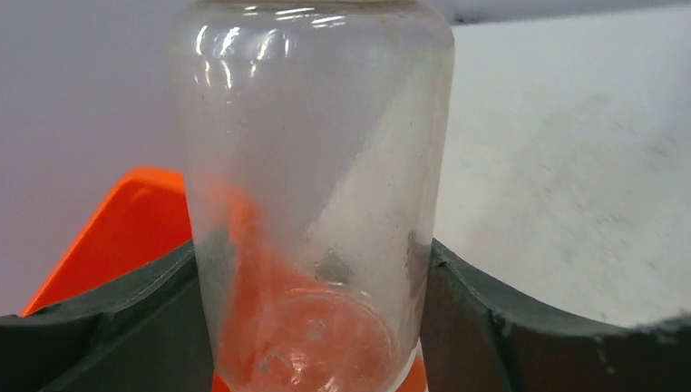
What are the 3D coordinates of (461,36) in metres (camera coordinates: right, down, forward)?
(0.252, -0.348, 0.858)

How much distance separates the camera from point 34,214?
516 mm

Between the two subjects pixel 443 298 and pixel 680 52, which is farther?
pixel 680 52

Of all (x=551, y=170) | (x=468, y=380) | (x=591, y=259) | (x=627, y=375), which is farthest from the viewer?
(x=551, y=170)

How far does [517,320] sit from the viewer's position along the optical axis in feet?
0.219

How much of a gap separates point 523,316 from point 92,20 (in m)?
0.623

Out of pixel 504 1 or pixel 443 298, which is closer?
pixel 443 298

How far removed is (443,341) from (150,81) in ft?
1.963

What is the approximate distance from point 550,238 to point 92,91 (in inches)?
25.53

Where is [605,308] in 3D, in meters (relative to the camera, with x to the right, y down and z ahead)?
(0.289, 0.125, 0.441)

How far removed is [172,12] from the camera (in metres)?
0.559

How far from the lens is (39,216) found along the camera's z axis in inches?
20.51

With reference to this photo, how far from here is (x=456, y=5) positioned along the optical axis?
0.902 metres

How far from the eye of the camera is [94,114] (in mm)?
532

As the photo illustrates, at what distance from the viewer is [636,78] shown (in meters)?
0.569

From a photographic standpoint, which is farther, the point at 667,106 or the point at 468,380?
the point at 667,106

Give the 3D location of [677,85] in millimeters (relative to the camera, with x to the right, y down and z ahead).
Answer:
(443, -147, 530)

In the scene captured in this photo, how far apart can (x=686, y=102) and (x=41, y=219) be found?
87.2 centimetres

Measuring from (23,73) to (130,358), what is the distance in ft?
1.885

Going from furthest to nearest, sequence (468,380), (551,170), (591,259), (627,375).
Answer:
(551,170) → (591,259) → (468,380) → (627,375)

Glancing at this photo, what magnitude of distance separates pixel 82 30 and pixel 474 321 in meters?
0.615

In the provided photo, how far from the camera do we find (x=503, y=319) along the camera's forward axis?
6.9 centimetres

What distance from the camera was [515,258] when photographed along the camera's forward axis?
0.531 m
